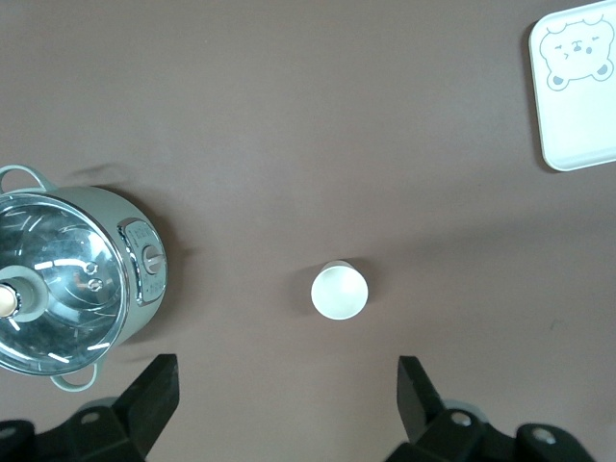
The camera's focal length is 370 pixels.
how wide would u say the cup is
7.6 cm

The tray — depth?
52.8 cm

